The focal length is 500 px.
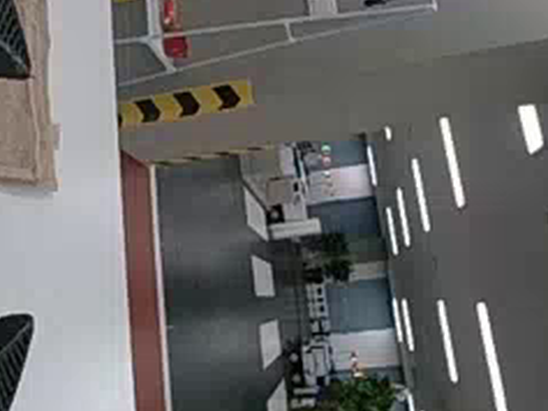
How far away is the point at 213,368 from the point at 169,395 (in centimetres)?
112.0

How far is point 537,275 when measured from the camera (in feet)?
14.481

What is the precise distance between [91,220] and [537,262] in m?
4.533

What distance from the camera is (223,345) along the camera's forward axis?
457.1cm

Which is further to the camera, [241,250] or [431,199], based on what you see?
[431,199]

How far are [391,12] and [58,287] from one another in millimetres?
1857

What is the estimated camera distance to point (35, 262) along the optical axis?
417 mm

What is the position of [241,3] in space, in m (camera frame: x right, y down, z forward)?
(-0.155, -0.944, 2.311)

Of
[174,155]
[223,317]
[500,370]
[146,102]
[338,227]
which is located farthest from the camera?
[338,227]

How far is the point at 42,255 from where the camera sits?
0.429m

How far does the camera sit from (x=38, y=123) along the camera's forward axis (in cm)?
41.9

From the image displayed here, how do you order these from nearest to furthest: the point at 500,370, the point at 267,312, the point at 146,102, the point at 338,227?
the point at 146,102 < the point at 500,370 < the point at 267,312 < the point at 338,227

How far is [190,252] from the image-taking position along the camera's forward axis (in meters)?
3.939

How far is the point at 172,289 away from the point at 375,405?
6828 mm

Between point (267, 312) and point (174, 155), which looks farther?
point (267, 312)

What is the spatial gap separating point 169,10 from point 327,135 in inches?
45.78

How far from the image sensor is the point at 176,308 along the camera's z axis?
3424 mm

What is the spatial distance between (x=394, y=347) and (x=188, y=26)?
38.538 ft

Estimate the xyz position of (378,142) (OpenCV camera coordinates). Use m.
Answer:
(2.398, -1.497, 12.024)

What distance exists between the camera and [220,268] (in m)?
4.913

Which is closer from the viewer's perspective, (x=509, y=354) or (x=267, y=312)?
(x=509, y=354)

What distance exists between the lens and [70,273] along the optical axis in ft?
1.553

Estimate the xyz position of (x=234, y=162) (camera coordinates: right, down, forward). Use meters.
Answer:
(-0.531, -0.560, 6.547)
